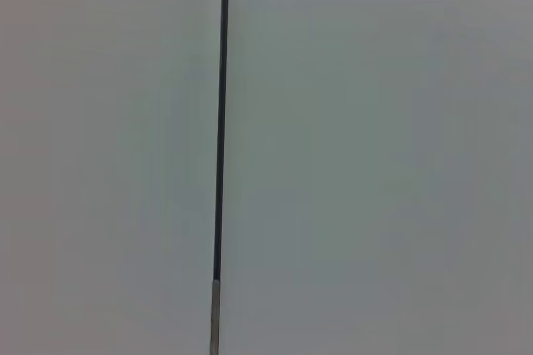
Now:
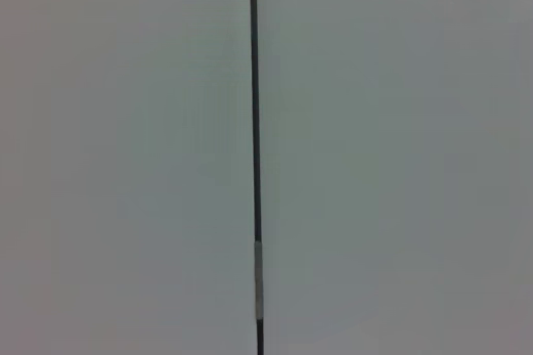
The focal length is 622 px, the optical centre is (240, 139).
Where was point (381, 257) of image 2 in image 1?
[342, 301]
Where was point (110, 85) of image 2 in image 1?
[70, 112]
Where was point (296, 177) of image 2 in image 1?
[258, 215]
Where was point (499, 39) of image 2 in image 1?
[469, 83]
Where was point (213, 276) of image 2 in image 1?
[167, 316]
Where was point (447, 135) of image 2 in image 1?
[414, 178]
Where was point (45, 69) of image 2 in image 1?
[3, 92]
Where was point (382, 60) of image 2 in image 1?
[350, 99]
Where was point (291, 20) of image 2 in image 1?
[259, 54]
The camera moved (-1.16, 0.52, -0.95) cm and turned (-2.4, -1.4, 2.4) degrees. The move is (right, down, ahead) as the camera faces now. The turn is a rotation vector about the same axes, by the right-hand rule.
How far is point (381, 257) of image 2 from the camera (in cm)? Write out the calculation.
In image 1: (342, 301)
Lens distortion: small
With the camera's turn undone = (342, 301) rotated by (2.4, 1.4, -2.4) degrees = (363, 269)
Shift in x = 363 - 381 = -18 px
Pixels from centre = 363 - 240 = 123 px
Depth = (focal length * move right - pixels from centre * move ahead) / shift = (622 * (-1.16) - 123 * (-0.95)) / (-18) = (-721.52 - (-116.85)) / (-18) = -604.67 / (-18) = 33.6 cm
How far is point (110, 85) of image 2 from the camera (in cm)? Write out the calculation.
In image 1: (70, 112)
Lens distortion: small
With the camera's turn undone = (70, 112) rotated by (2.4, 1.4, -2.4) degrees = (84, 93)
Shift in x = 84 - 110 = -26 px
Pixels from centre = 84 - 240 = -156 px
Depth = (focal length * move right - pixels from centre * move ahead) / shift = (622 * (-1.16) - (-156) * (-0.95)) / (-26) = (-721.52 - 148.2) / (-26) = -869.72 / (-26) = 33.5 cm
